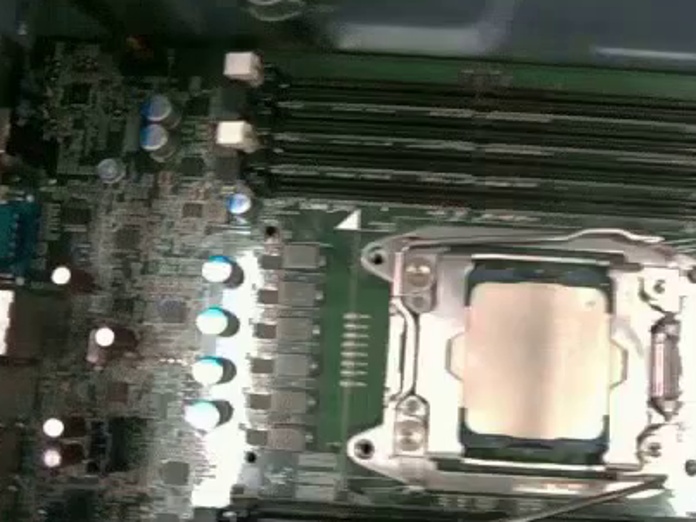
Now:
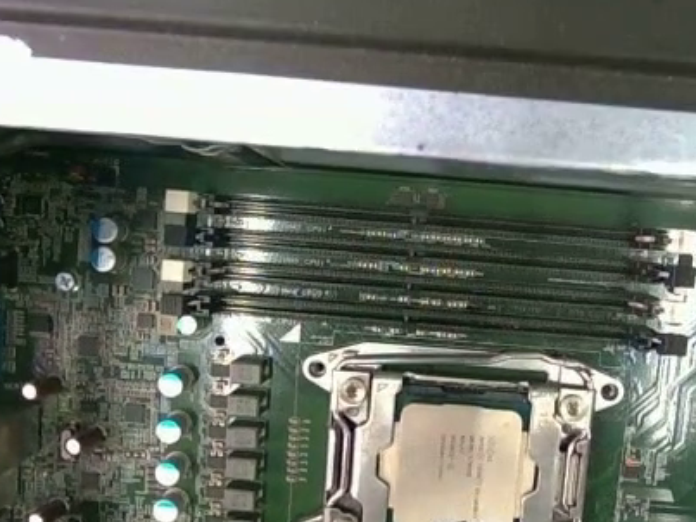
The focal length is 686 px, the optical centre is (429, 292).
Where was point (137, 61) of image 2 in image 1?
out of view
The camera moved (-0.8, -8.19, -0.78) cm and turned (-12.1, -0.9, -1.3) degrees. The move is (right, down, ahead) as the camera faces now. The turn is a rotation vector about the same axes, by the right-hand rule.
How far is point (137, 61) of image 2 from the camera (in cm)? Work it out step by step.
Match in image 1: out of view, so can't triangulate
Depth by eye ≈ 6.7 cm
